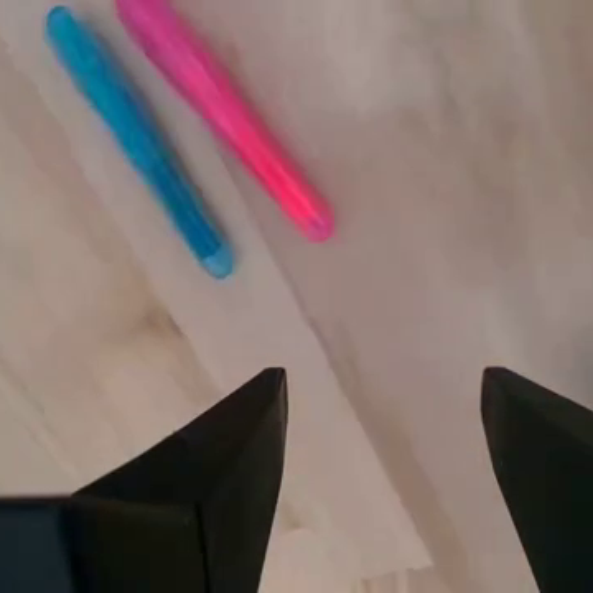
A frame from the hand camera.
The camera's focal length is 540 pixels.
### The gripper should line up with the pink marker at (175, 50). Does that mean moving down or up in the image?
Up.

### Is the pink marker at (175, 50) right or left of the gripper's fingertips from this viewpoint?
Left.

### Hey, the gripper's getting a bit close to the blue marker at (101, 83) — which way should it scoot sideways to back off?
Right.

